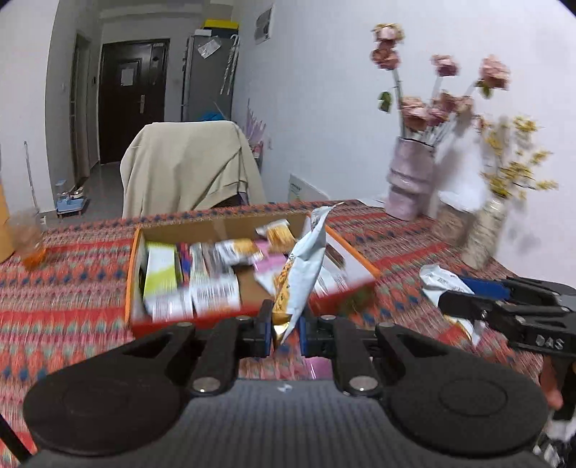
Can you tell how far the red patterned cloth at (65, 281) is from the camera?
0.337 metres
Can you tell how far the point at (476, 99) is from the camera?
0.526 metres
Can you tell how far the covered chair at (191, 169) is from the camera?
1.048 metres
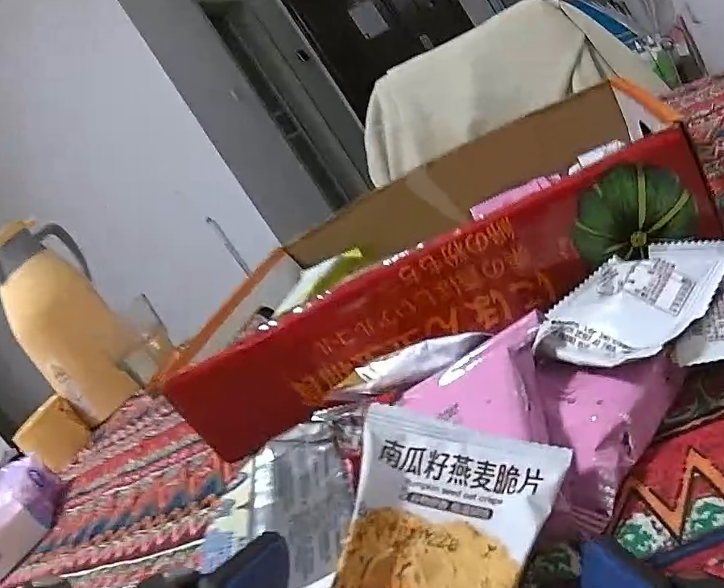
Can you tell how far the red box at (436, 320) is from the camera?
0.279 metres
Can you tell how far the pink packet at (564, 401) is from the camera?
0.185 metres
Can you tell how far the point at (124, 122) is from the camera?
2.739 metres
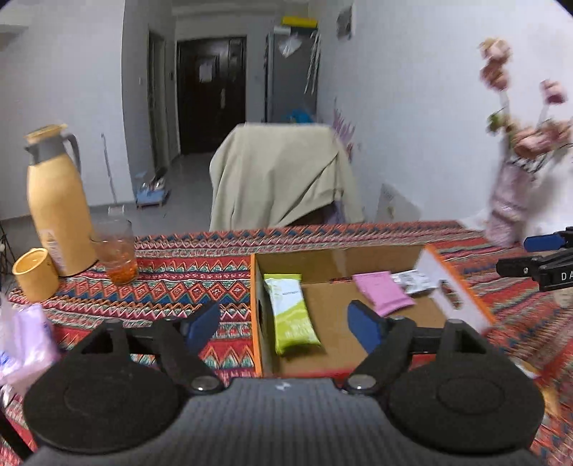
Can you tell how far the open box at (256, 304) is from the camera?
0.318 metres
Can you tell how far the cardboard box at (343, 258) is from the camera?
0.439 metres
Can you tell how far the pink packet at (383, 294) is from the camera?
0.399 metres
